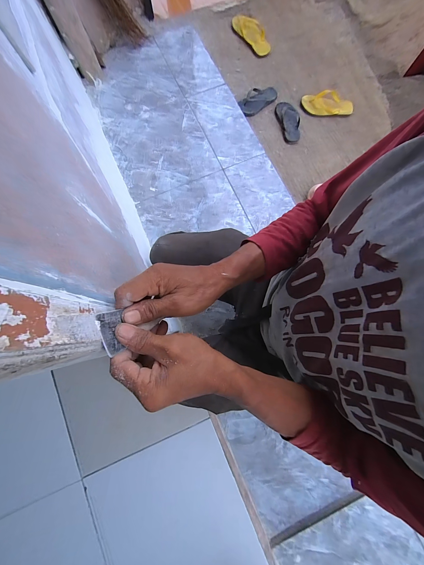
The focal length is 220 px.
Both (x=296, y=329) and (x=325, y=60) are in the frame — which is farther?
(x=325, y=60)

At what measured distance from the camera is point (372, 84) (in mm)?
1110

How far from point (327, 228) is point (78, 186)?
15.09 inches

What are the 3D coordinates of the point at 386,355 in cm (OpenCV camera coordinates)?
(14.7, 6.2, 18.7)

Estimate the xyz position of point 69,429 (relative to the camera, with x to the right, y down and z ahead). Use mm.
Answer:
(-448, 464, 700)

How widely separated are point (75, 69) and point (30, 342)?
1272 mm

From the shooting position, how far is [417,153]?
0.640ft

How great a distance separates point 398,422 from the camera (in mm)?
182

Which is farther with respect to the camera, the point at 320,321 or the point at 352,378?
the point at 320,321

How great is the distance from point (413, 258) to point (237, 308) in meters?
0.387

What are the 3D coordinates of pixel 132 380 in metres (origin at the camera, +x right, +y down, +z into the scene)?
(-0.079, 0.097, 0.219)

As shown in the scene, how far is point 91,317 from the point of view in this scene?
222 millimetres

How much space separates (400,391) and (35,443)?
0.959m

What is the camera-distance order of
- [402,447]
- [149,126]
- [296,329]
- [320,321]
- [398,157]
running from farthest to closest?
[149,126], [296,329], [320,321], [398,157], [402,447]

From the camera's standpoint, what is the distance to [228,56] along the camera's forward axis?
3.516 ft

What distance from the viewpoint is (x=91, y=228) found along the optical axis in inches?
12.88

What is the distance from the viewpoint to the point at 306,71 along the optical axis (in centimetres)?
107.7

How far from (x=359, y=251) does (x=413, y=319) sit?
3.17 inches

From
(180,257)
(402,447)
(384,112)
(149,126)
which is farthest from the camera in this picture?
(384,112)

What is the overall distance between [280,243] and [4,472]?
1000 millimetres

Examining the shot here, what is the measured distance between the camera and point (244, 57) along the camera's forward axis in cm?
107.2

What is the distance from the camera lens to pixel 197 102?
0.979 metres
